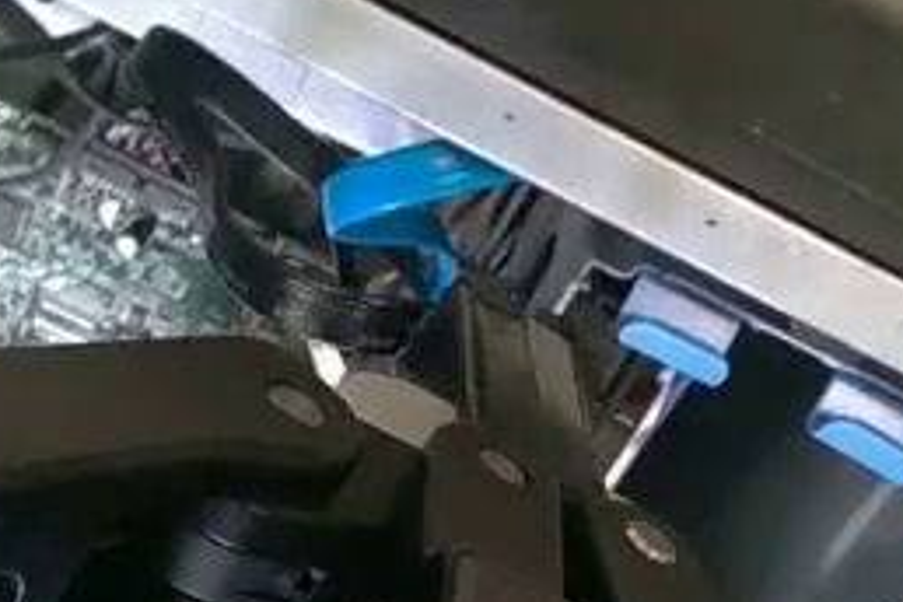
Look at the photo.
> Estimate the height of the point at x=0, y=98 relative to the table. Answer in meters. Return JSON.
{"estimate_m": 0.000}
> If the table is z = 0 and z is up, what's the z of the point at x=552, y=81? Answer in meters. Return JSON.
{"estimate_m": 0.158}
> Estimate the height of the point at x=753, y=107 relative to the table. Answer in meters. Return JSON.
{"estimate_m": 0.159}
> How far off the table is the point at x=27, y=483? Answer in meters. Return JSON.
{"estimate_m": 0.245}
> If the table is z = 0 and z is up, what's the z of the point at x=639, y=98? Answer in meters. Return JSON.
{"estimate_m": 0.158}
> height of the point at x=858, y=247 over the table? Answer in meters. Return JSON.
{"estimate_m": 0.159}
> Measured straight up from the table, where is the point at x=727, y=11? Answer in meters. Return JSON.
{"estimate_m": 0.158}
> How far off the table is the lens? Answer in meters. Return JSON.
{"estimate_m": 0.318}
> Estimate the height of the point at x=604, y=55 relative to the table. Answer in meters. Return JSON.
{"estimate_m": 0.158}
